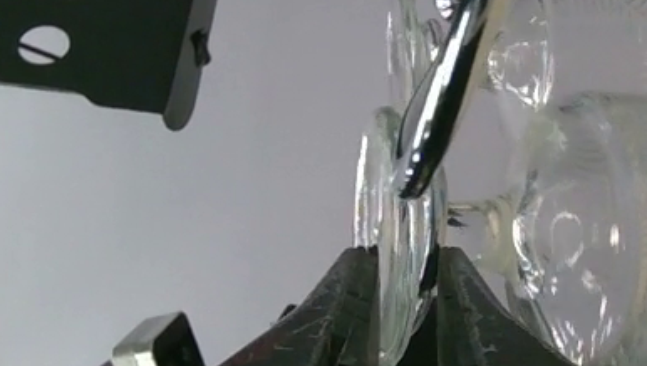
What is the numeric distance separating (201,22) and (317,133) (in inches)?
12.97

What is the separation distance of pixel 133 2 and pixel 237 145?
35.6 centimetres

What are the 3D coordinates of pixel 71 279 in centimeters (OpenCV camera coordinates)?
(-24.9, 9.6, 77.1)

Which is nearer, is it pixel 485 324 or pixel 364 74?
pixel 485 324

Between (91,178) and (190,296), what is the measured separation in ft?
0.497

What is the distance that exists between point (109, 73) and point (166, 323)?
12.7cm

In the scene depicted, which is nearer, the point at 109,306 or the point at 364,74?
the point at 364,74

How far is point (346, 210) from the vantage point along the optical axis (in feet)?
2.410

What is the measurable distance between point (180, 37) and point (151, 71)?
0.024 m

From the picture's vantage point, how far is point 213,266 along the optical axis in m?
0.757

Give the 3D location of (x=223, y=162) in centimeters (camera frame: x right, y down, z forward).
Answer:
(-9.5, -2.1, 73.4)

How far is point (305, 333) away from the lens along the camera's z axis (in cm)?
9.7

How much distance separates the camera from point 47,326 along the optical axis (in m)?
0.784

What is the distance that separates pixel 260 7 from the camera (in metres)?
0.699

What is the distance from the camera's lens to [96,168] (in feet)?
2.444

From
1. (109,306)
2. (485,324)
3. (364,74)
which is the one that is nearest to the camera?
(485,324)

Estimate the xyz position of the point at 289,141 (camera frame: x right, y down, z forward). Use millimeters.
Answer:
(-32, -41, 724)

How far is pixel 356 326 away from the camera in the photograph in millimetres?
101

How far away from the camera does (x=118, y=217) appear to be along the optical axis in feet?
2.473

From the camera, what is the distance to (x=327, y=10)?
0.695 m

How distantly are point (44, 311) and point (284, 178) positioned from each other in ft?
0.919

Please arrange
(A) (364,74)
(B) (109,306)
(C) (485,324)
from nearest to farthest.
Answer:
1. (C) (485,324)
2. (A) (364,74)
3. (B) (109,306)
